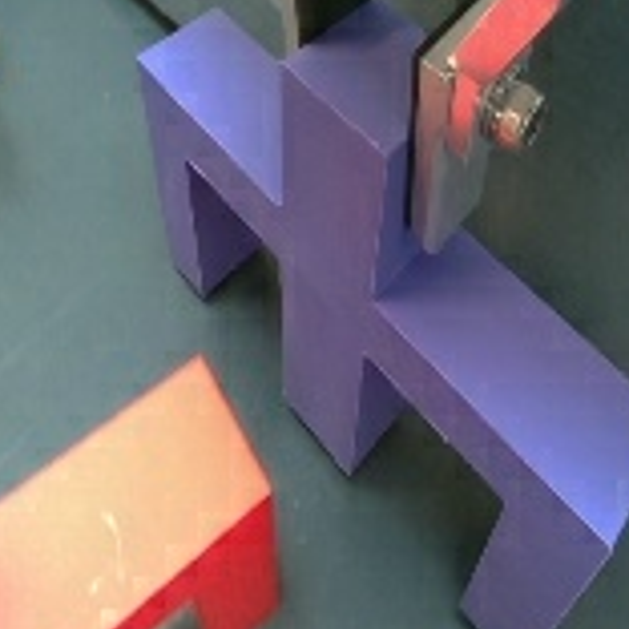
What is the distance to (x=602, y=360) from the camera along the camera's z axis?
0.143m

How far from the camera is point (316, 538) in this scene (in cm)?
19.8

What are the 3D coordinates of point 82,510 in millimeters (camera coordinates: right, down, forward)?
(-46, 29, 129)

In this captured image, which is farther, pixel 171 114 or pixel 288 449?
pixel 288 449

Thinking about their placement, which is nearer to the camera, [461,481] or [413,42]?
[413,42]

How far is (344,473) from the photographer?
0.207 meters

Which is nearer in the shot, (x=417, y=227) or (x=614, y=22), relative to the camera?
(x=417, y=227)

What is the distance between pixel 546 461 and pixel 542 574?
0.087ft

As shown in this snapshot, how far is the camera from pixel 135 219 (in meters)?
0.249

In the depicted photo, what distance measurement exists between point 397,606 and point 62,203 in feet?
0.556

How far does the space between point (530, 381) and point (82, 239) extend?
0.175 metres

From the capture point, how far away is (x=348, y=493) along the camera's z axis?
0.204 m

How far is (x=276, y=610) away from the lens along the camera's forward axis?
0.188m

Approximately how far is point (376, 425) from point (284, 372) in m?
0.033

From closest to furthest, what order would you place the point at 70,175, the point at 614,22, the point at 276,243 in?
the point at 276,243 < the point at 614,22 < the point at 70,175

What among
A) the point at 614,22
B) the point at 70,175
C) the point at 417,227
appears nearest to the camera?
the point at 417,227

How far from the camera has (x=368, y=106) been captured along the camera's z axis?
0.127 m

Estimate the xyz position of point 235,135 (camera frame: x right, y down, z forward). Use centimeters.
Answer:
(-2.1, -3.7, 17.3)

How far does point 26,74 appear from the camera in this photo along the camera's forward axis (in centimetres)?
28.1

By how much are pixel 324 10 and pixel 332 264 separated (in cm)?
4.5

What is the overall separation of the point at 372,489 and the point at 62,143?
6.59 inches

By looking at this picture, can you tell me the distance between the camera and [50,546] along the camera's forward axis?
126 millimetres

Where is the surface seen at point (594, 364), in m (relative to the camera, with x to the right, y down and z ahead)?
(0.065, 0.009, 0.142)
